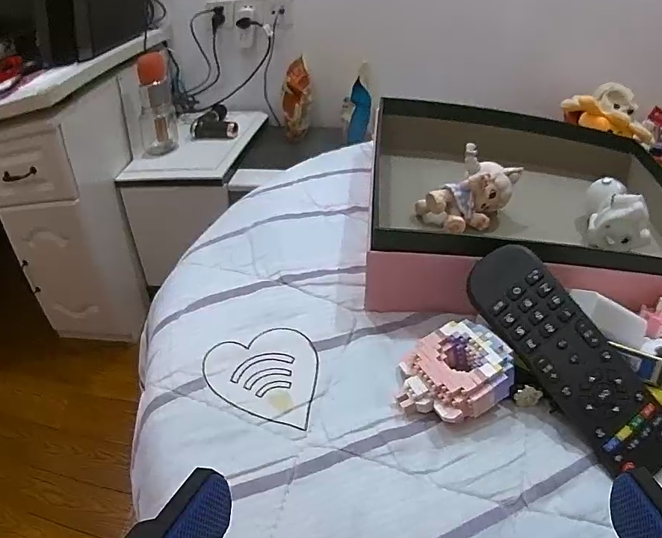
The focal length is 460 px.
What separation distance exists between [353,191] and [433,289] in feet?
0.499

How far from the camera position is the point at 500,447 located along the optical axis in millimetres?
205

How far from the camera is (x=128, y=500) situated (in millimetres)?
876

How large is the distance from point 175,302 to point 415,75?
1093 millimetres

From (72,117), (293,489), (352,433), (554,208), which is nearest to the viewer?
(293,489)

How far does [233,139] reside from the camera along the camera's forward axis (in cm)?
115.0

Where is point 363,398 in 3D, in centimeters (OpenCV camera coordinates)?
(1.6, 6.7, 23.1)

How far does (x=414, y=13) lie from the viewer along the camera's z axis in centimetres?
107.3

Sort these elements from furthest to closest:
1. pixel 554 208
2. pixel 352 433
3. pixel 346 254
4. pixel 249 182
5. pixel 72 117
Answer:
pixel 249 182 > pixel 72 117 > pixel 554 208 > pixel 346 254 > pixel 352 433

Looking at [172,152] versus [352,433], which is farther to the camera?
[172,152]

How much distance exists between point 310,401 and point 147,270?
44.34 inches

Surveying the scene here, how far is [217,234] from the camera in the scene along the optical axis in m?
0.351

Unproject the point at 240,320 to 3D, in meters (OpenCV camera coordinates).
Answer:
(-0.055, 0.030, 0.275)

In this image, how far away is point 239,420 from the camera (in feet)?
0.728

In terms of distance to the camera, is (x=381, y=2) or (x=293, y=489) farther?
(x=381, y=2)

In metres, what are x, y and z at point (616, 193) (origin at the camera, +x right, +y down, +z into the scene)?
(0.227, -0.070, 0.322)

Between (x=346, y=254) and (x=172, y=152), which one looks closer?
(x=346, y=254)

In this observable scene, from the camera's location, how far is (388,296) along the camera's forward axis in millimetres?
276

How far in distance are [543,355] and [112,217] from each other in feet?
3.580

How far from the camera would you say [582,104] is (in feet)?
3.069

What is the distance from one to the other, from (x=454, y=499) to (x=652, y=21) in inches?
53.40

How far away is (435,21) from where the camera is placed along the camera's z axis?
107.6 cm

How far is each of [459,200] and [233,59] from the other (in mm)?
1100
